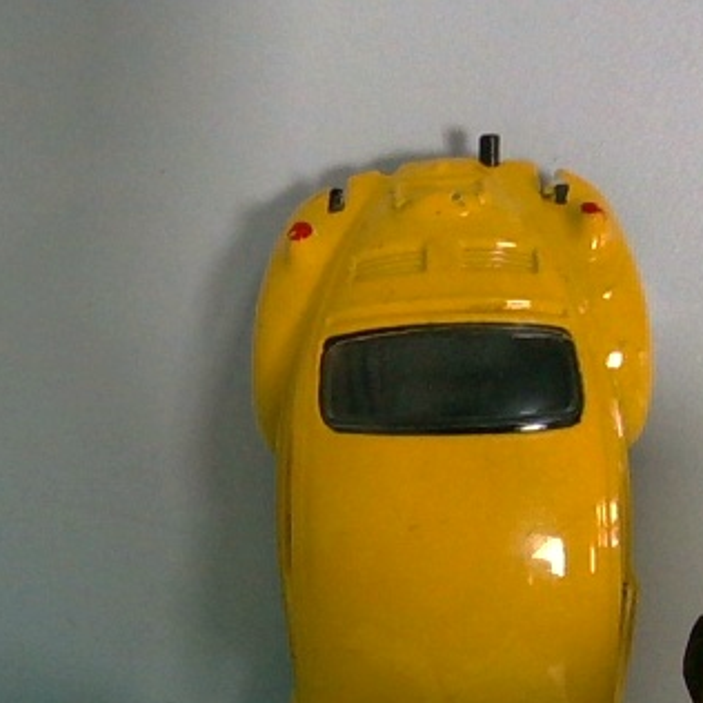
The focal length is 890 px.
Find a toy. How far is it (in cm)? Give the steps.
Position in the image: (459, 561)
Edge pixels: (276, 516), (630, 530)
Apparent span = √((630 − 276)² + (530 − 516)²) = 354 px
Actual span ≈ 3.4 cm
Distance = focal length × actual span / apparent span = 890 × 3.4 / 354 = 8.5 cm
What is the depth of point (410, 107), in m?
0.103
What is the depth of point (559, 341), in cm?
8.4
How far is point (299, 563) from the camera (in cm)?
8.8
